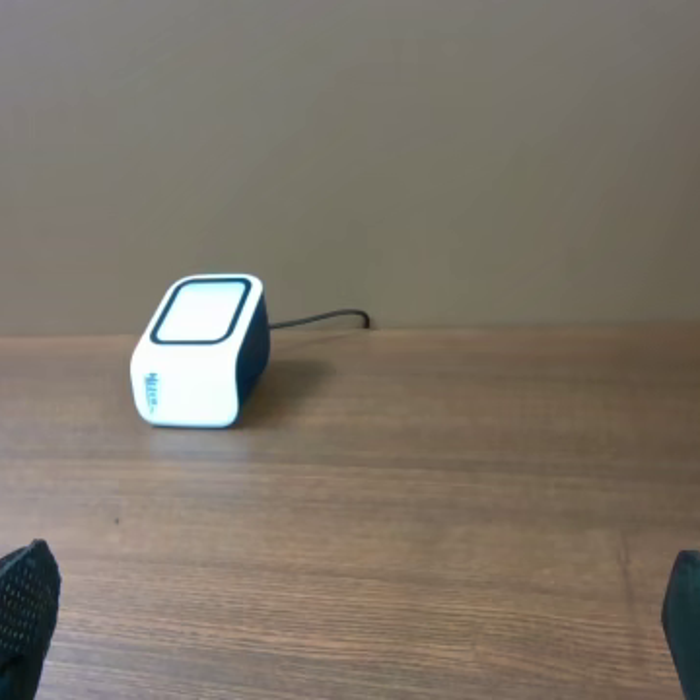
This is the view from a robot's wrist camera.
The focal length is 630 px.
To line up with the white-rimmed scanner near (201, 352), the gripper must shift left.
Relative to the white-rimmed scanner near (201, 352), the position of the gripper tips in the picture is lower.
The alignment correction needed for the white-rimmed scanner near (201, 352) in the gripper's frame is 125 millimetres left and 132 millimetres down.
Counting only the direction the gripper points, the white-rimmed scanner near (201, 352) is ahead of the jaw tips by 363 millimetres.
